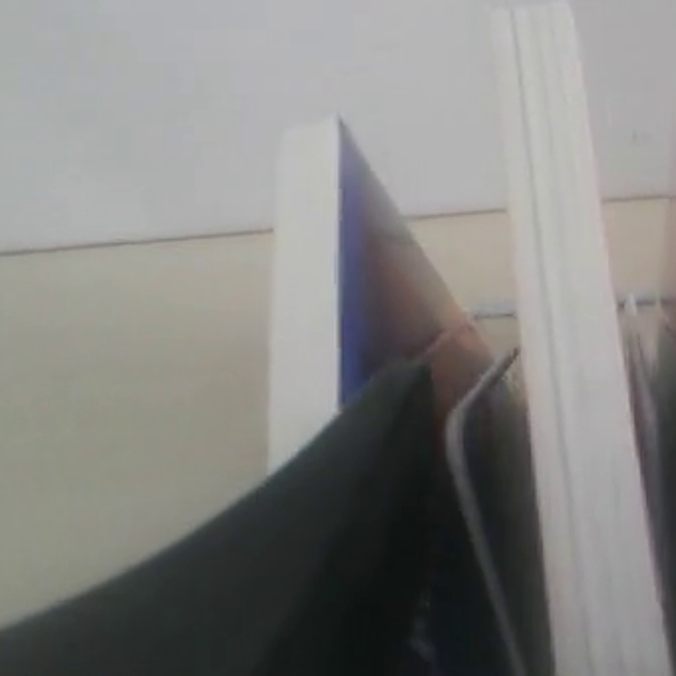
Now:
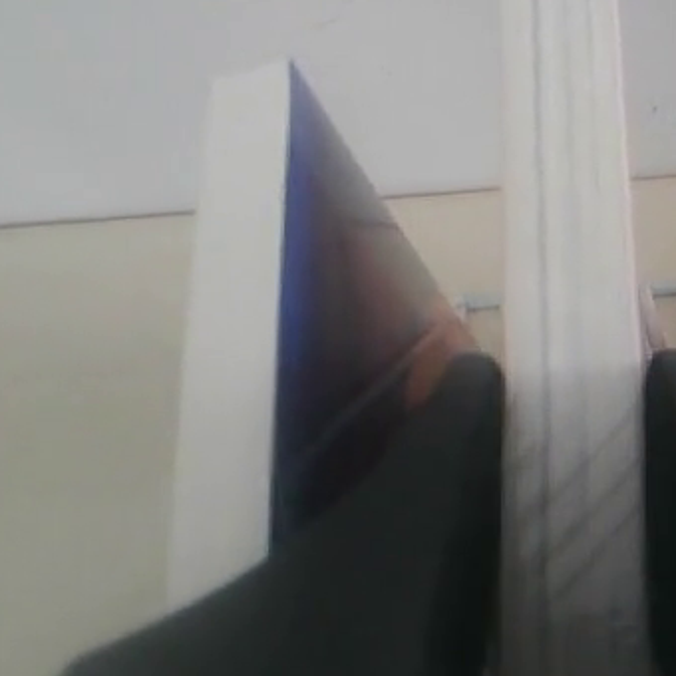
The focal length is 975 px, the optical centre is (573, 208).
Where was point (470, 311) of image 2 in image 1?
[475, 317]
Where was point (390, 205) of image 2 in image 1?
[412, 226]
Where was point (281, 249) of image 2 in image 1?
[336, 259]
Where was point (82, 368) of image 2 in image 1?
[136, 373]
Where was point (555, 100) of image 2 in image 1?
[534, 147]
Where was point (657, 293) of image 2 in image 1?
[638, 300]
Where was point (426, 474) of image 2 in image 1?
on the gripper
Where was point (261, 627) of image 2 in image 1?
on the gripper
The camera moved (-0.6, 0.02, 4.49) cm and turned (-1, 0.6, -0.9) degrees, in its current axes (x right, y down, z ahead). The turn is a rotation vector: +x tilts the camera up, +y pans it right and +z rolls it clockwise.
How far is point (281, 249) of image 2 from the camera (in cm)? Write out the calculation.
In image 1: (336, 259)
Lens distortion: small
Without the rotation = (336, 259) rotated by (1, -0.6, 0.9) degrees = (325, 238)
Parallax in x = 325 - 281 = 44 px
Pixels from centre = 325 - 573 = -248 px
Depth = (focal length × move right - pixels from centre × move ahead) / parallax = (975 × (-0.6) - (-248) × 4.49) / 44 = (-585 - (-1113.52)) / 44 = 528.52 / 44 = 12.0 cm
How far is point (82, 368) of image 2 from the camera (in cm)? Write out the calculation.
In image 1: (136, 373)
Lens distortion: small
Without the rotation = (136, 373) rotated by (1, -0.6, 0.9) degrees = (122, 349)
Parallax in x = 122 - 82 = 40 px
Pixels from centre = 122 - 573 = -451 px
Depth = (focal length × move right - pixels from centre × move ahead) / parallax = (975 × (-0.6) - (-451) × 4.49) / 40 = (-585 - (-2024.99)) / 40 = 1439.99 / 40 = 36.0 cm
